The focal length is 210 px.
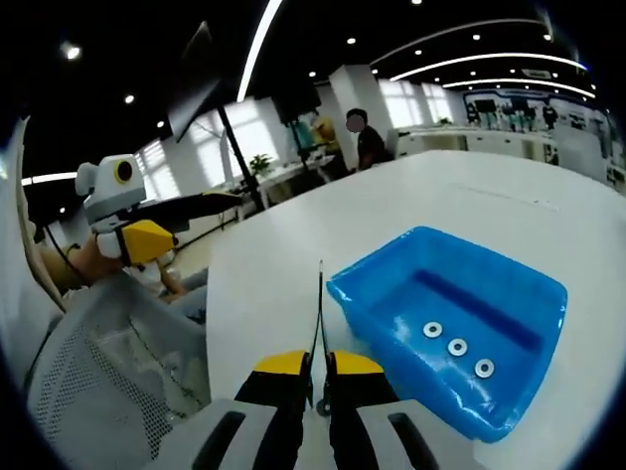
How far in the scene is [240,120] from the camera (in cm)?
361.8

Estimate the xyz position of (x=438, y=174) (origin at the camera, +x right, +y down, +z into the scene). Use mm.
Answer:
(375, -189, 532)

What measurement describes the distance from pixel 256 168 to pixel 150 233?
3.055 metres

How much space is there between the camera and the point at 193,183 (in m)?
3.549

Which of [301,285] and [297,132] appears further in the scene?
[297,132]

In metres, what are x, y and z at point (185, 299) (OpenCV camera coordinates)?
(-0.501, 0.243, 0.681)

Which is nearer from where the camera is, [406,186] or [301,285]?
[301,285]

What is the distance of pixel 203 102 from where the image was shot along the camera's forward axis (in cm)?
59.7

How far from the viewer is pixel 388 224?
0.346m

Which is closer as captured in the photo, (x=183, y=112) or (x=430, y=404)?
(x=430, y=404)

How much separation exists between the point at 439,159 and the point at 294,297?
82.8 centimetres

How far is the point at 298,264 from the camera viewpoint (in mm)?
315

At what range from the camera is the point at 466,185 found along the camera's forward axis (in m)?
0.399

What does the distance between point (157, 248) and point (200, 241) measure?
4.207 m

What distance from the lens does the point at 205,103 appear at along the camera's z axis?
60.4 centimetres

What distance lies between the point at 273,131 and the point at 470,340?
4.508 m

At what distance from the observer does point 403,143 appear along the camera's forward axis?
9.384 ft

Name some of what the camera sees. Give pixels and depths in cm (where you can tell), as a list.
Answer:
- tweezers [321,307]
- container [386,316]: 17.3 cm
